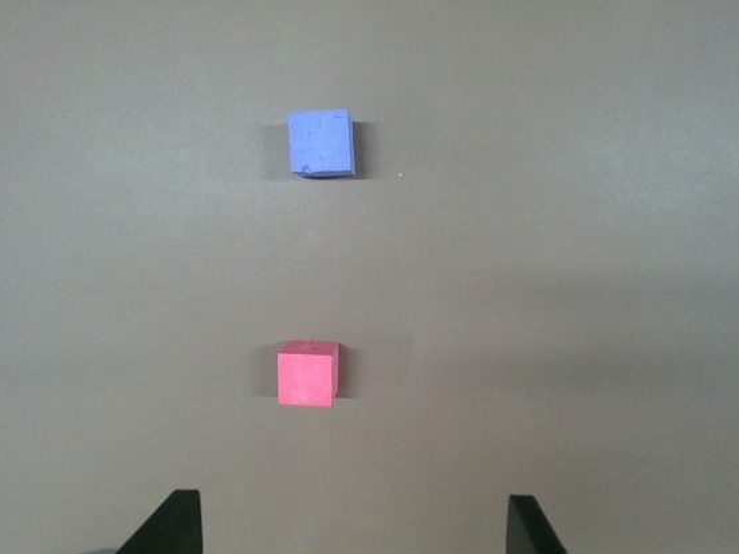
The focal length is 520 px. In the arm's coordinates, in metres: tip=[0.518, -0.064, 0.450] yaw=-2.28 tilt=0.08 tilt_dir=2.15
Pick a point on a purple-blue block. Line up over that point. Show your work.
Purple-blue block: pixel (319, 134)
Spot straight below the gripper: (387, 317)
Gap right in the picture ≈ -0.062 m
Gap up in the picture ≈ 0.196 m
Picture right, in the arm's axes = (cos(yaw), sin(yaw)) = (cos(-2.28), sin(-2.28)) = (-0.651, -0.759)
Picture up, in the arm's axes = (-sin(yaw), cos(yaw)) = (0.759, -0.651)
Move = gap right × picture right + gap up × picture up = -0.062 × (-0.651, -0.759) + 0.196 × (0.759, -0.651) = (0.189, -0.081) m
Target = tip + move = (0.518, -0.064) + (0.189, -0.081) = (0.707, -0.145) m
Length of the move = √(0.189² + (-0.081)²) = 0.206 m
Already lined up (within 0.02 m)? 0.206 ≥ 0.02, so no
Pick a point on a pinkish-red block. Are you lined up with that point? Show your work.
Pinkish-red block: pixel (307, 368)
Spot straight below the gripper: (387, 317)
Gap right in the picture ≈ -0.087 m
Gap up in the picture ≈ -0.046 m
Picture right, in the arm's axes = (cos(yaw), sin(yaw)) = (cos(-2.28), sin(-2.28)) = (-0.651, -0.759)
Picture up, in the arm's axes = (-sin(yaw), cos(yaw)) = (0.759, -0.651)
Move = gap right × picture right + gap up × picture up = -0.087 × (-0.651, -0.759) + (-0.046) × (0.759, -0.651) = (0.022, 0.096) m
Target = tip + move = (0.518, -0.064) + (0.022, 0.096) = (0.540, 0.032) m
Length of the move = √(0.022² + 0.096²) = 0.098 m
Lined up (within 0.02 m)? 0.098 ≥ 0.02, so no
